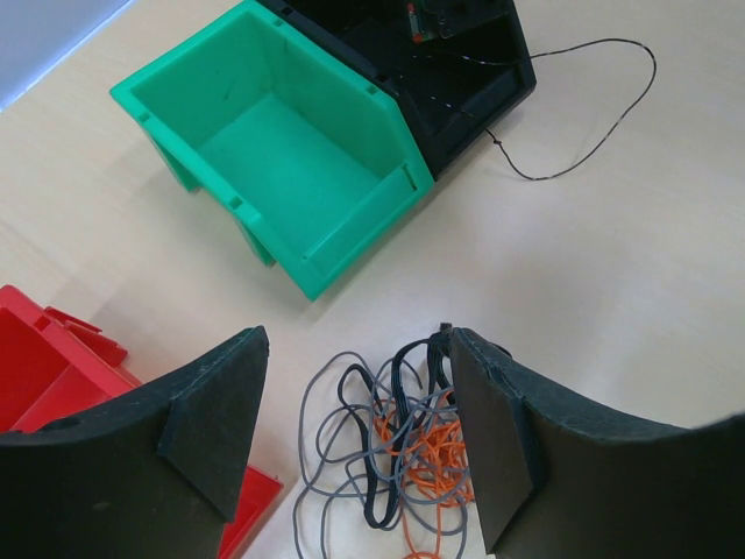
To be level with the green bin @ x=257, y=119, the gripper must still advance 26cm.
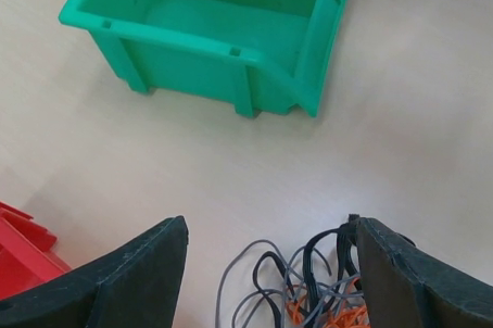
To be level with the green bin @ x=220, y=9, the gripper must still advance 27cm.
